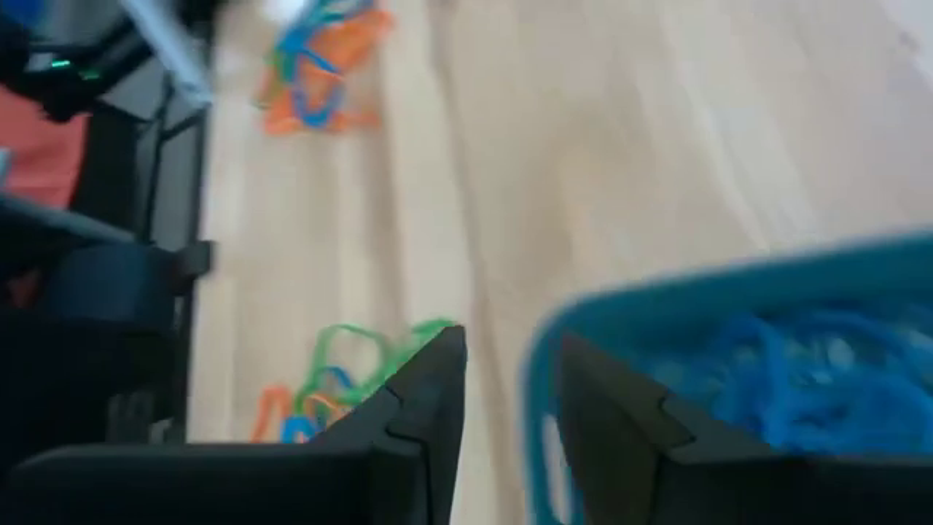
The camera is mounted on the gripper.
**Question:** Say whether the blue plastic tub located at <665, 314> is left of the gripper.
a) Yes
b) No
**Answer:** b

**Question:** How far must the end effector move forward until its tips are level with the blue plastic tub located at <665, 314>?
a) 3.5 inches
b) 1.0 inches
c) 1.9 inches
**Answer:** c

